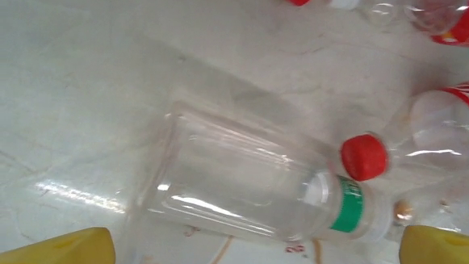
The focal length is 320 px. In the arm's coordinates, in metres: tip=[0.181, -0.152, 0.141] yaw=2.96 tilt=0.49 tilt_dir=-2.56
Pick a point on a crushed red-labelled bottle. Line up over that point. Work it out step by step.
Crushed red-labelled bottle: at (450, 127)
Going straight down, the gripper lands at: (194, 166)
Gap right in the image: about 0.163 m
Gap up in the image: about 0.018 m
Image right, in the arm's axes = (cos(yaw), sin(yaw)) = (cos(2.96), sin(2.96)) = (-0.984, 0.181)
Image up, in the arm's axes = (-sin(yaw), cos(yaw)) = (-0.181, -0.984)
Move = gap right * image right + gap up * image up = 0.163 * (-0.984, 0.181) + 0.018 * (-0.181, -0.984) = (-0.164, 0.012) m
Goal = tip + move = (0.181, -0.152) + (-0.164, 0.012) = (0.017, -0.140) m
Length of the move = sqrt((-0.164)^2 + 0.012^2) = 0.164 m
Lined up to begin with (within 0.02 m)? 0.164 >= 0.02, so no
